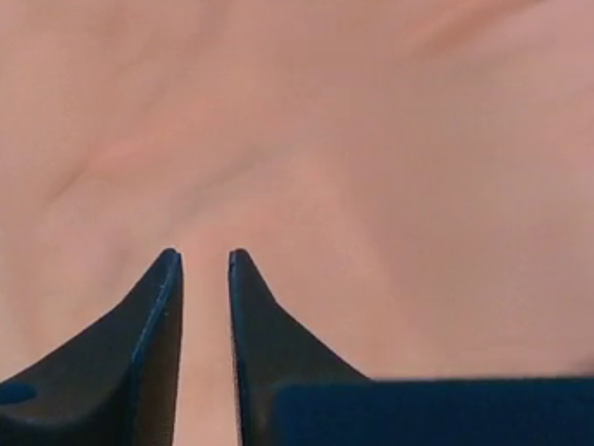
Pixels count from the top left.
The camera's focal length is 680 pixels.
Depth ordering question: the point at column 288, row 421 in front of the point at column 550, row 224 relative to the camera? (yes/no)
yes
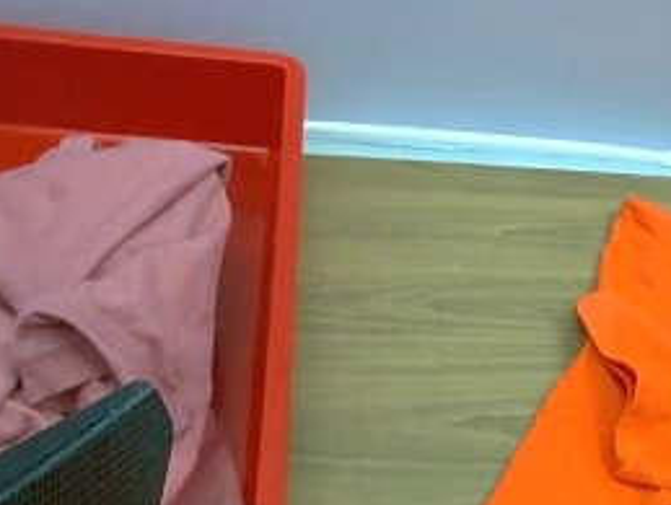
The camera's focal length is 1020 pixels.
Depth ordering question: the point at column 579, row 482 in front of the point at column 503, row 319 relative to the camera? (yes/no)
yes
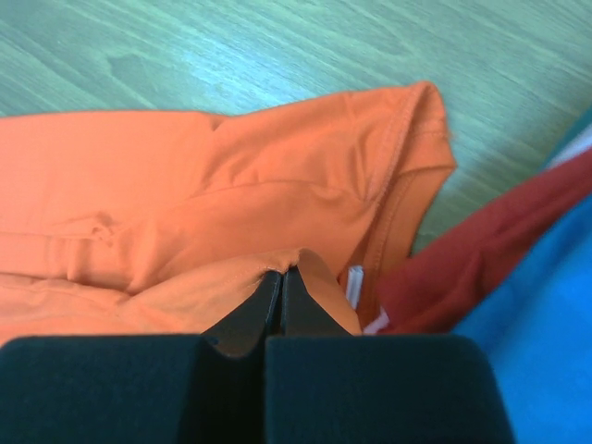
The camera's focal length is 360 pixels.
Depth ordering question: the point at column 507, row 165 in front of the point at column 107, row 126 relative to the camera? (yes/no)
yes
